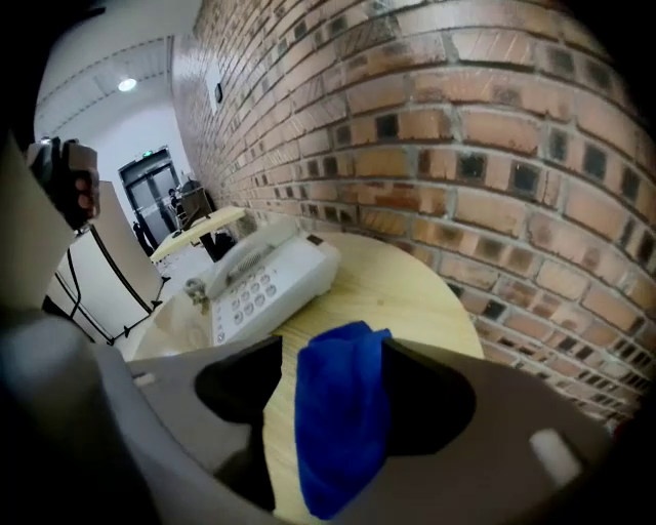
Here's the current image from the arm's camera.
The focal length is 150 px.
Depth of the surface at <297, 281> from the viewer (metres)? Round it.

0.19 metres

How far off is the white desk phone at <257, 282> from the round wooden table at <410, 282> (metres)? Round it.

0.23 metres

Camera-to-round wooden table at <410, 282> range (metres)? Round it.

0.23 metres

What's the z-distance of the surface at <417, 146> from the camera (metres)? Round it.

0.19 metres

